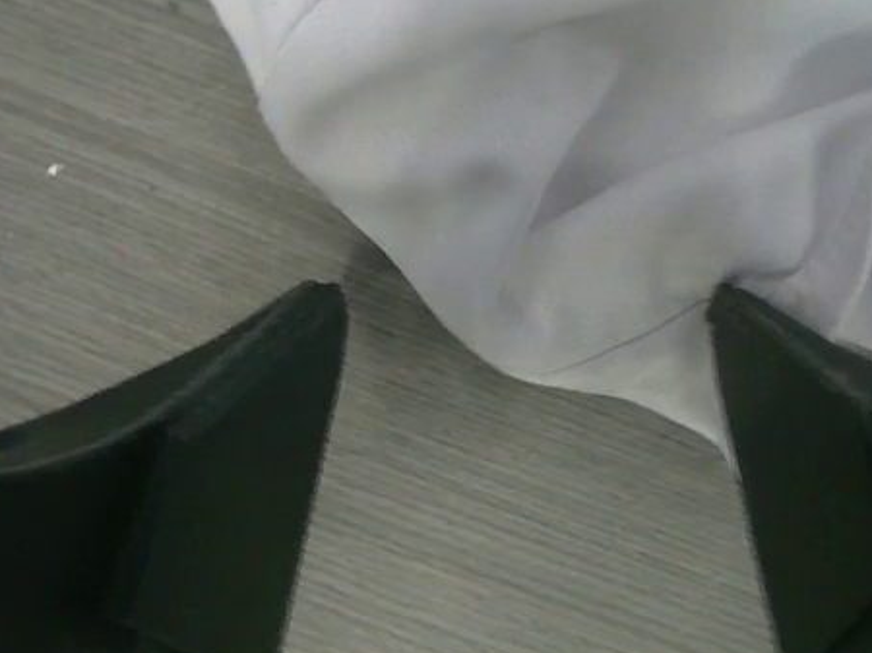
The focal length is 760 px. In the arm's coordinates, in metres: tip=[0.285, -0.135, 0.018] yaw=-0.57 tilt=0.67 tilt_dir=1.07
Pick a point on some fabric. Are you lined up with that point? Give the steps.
Fabric: at (624, 30)
Where the gripper would land if lowered straight down: (525, 310)
Gap right in the picture ≈ 0.017 m
Gap up in the picture ≈ 0.054 m
Picture right, in the arm's axes = (cos(yaw), sin(yaw)) = (cos(-0.57), sin(-0.57)) = (0.842, -0.540)
Picture up, in the arm's axes = (-sin(yaw), cos(yaw)) = (0.540, 0.842)
Move = gap right × picture right + gap up × picture up = 0.017 × (0.842, -0.540) + 0.054 × (0.540, 0.842) = (0.043, 0.036) m
New position = tip + move = (0.285, -0.135) + (0.043, 0.036) = (0.328, -0.099) m
Length of the move = √(0.043² + 0.036²) = 0.056 m
Lined up (within 0.02 m)? 0.056 ≥ 0.02, so no
